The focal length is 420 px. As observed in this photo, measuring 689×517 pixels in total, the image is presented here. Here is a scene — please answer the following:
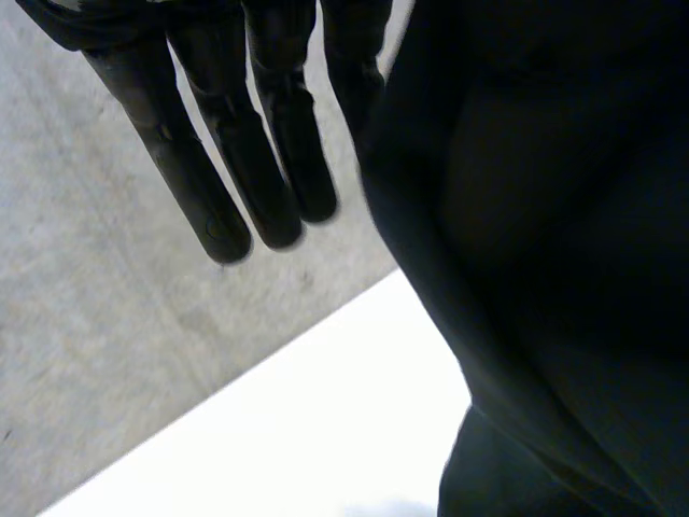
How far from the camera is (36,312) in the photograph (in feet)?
1.65

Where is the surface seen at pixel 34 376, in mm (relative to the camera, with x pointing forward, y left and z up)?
(498, 370, -136)

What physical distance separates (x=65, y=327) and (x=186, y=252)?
174 mm

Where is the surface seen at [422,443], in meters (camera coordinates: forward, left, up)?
(0.300, -0.055, -0.129)

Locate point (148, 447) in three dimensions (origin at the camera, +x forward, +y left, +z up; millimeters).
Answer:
(532, 250, -235)

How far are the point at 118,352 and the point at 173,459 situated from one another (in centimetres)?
16.7

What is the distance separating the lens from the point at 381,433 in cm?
33.2

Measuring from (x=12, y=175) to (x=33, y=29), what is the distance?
187mm

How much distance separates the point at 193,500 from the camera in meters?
0.36

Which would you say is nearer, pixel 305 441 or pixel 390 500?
pixel 390 500

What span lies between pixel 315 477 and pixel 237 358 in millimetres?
339

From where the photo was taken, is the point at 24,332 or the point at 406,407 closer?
the point at 406,407

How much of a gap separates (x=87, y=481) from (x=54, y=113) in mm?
461

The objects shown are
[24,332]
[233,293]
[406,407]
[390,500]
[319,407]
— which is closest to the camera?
[390,500]

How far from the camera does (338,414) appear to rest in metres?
0.39

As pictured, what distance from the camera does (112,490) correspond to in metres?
0.46

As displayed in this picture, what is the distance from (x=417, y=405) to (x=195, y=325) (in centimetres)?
37.1

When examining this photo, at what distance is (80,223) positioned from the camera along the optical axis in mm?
533

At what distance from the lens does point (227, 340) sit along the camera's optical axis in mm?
622

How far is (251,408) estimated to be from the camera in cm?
49.2

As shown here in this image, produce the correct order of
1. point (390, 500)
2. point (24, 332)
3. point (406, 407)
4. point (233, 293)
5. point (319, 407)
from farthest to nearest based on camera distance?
point (233, 293) > point (24, 332) > point (319, 407) > point (406, 407) > point (390, 500)

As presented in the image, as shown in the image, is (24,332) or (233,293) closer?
(24,332)

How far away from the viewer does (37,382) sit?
49.9cm
